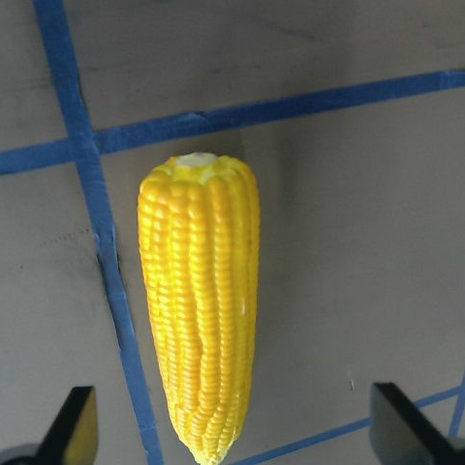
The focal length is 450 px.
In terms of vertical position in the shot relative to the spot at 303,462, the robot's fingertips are further up.
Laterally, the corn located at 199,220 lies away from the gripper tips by 11 mm left.
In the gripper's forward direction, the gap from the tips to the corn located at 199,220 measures 12 mm.
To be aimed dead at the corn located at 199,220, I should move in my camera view up.
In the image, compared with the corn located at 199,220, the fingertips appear lower.
